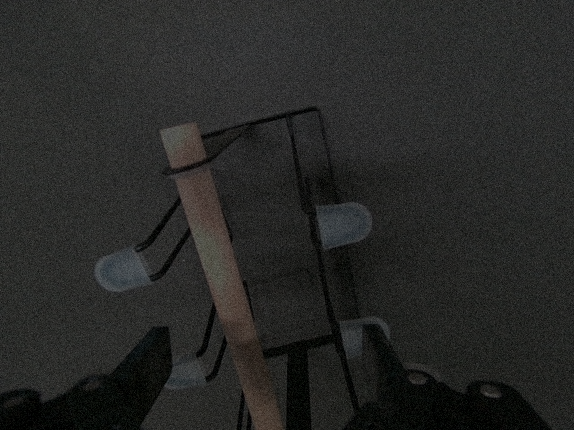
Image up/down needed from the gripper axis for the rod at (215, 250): Up.
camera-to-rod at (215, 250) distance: 13.5 centimeters.
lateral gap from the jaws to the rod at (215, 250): Left 1.8 centimeters.
